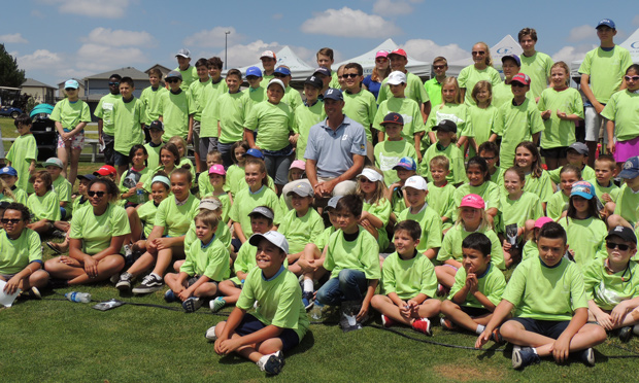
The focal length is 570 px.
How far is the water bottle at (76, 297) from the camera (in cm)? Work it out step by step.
Endpoints: (65, 296), (91, 298)
Real size ≈ 28.5 cm
Size in pixels = √((91 - 65)² + (298 - 296)²) = 26 px
Depth = focal length × real size / size in pixels = 570 × 28.5 / 26 = 624.8 cm
